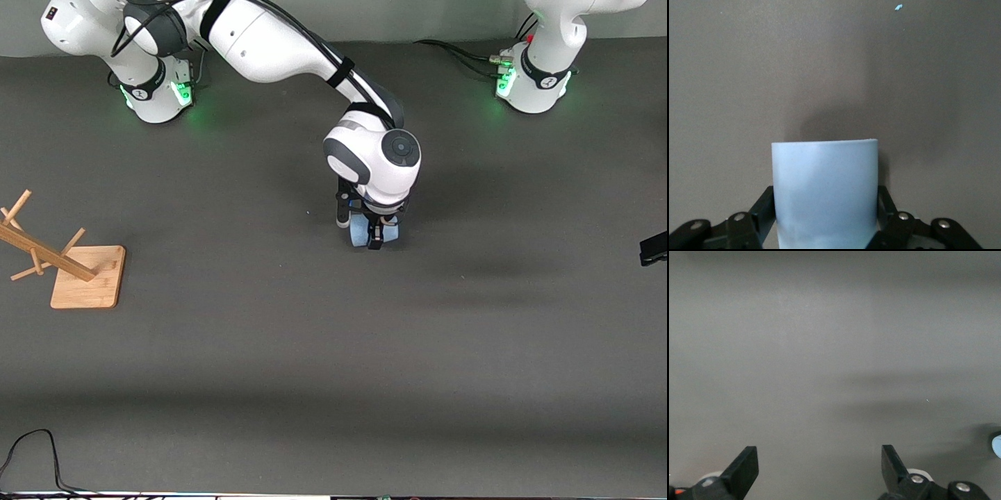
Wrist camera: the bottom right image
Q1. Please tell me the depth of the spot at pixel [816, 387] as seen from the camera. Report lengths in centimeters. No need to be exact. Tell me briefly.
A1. The depth of the spot at pixel [816, 387] is 53cm.

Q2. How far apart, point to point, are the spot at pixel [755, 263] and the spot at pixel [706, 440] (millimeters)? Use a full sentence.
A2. In the real scene, the spot at pixel [755, 263] and the spot at pixel [706, 440] are separated by 469mm, point to point.

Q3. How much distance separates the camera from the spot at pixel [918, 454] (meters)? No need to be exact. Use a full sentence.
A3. From the lens, the spot at pixel [918, 454] is about 0.56m away.

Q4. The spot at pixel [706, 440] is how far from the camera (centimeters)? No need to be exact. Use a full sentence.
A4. Along the camera's viewing axis, the spot at pixel [706, 440] is 56cm out.

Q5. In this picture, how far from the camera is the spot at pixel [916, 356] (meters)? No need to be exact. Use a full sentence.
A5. The distance between the lens and the spot at pixel [916, 356] is 0.51m.

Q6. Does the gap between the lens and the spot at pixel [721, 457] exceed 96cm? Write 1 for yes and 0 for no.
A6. 0

